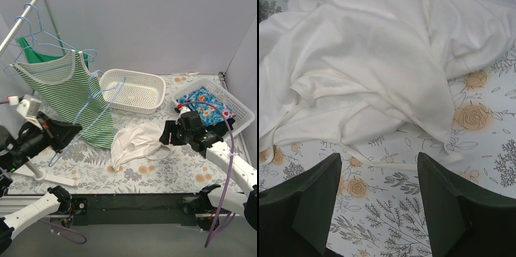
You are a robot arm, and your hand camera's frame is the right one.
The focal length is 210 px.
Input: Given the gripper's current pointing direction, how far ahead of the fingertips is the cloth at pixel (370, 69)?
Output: 12.2 centimeters
